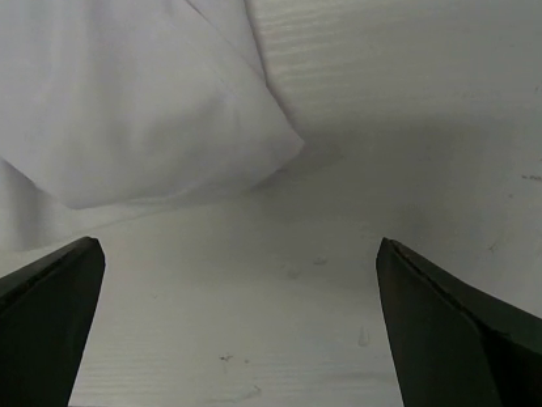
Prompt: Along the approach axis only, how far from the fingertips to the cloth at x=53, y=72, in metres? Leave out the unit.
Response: 0.100

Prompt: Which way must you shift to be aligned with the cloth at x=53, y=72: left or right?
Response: left

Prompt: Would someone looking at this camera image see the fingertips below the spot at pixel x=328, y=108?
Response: yes

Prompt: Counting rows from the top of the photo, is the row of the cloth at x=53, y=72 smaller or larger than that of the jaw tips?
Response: smaller

